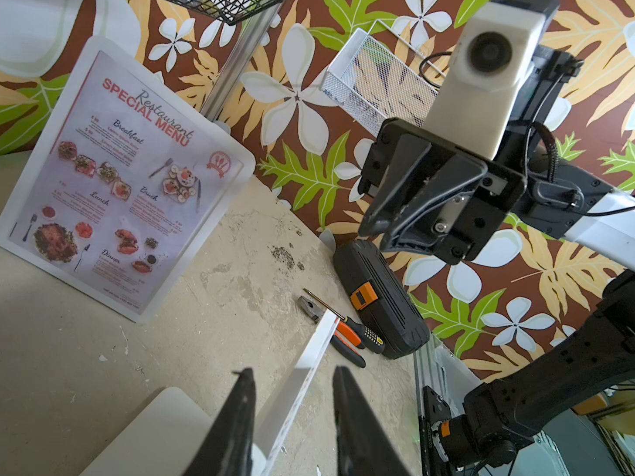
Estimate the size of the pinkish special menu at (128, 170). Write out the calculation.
True size ~ 19.8 cm
Endpoints: (62, 269), (172, 106)
Apparent size = sqrt((172 - 62)**2 + (269 - 106)**2) = 197 px
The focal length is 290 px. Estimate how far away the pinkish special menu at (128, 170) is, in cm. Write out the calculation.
Distance = focal length * true size / apparent size = 290 * 19.8 / 197 = 29.1 cm
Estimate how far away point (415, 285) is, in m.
0.77
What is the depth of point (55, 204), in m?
0.28
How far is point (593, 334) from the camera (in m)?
0.38
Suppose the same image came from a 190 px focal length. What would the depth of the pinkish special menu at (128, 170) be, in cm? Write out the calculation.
Distance = focal length * true size / apparent size = 190 * 19.8 / 197 = 19.1 cm
